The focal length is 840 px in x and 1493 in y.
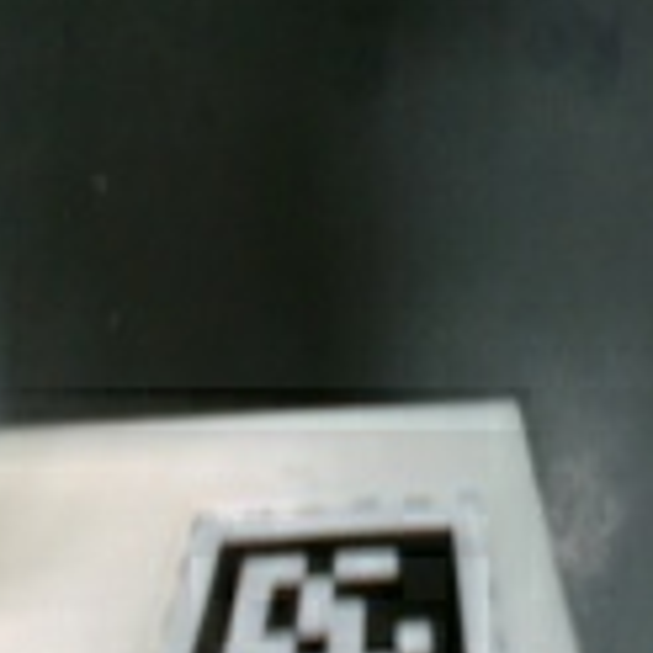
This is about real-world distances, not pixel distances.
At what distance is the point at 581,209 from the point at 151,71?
0.214ft

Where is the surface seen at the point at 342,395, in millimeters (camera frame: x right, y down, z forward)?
(3, 6, 134)

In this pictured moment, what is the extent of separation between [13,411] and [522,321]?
8.0cm

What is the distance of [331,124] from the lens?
0.125 meters

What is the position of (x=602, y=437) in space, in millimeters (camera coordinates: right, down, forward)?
(45, 10, 133)

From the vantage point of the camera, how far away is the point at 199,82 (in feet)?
0.410

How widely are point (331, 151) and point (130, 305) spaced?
1.34 inches

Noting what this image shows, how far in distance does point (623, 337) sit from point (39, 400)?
0.302ft

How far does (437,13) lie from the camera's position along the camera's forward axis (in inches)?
4.76

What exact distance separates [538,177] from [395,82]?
2.3cm

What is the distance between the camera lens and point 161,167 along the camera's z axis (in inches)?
5.04

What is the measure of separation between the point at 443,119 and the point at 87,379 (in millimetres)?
60

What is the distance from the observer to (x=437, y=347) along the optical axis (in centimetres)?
13.1

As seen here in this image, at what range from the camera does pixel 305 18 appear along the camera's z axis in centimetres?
12.2

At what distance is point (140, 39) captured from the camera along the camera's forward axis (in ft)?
0.408

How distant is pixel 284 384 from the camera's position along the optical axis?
13.4 cm

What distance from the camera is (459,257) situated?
0.128 metres

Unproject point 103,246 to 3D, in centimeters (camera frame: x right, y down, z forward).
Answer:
(-3.3, -0.7, 13.1)
